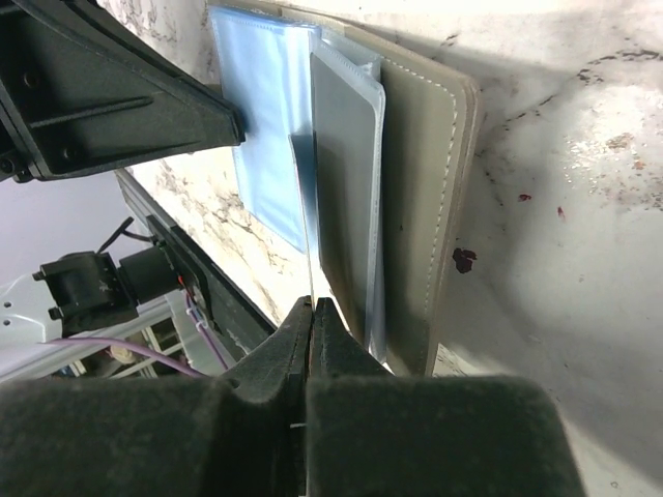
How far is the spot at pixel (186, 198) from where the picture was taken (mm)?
Approximately 371 mm.
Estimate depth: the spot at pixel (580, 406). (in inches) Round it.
It's about 4 in away.
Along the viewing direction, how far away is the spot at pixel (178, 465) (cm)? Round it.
Maybe 3 cm.
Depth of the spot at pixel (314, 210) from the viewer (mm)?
Looks like 154 mm.
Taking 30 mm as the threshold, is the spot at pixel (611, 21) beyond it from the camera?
yes
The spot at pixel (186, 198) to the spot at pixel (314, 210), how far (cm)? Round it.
The distance is about 25 cm.
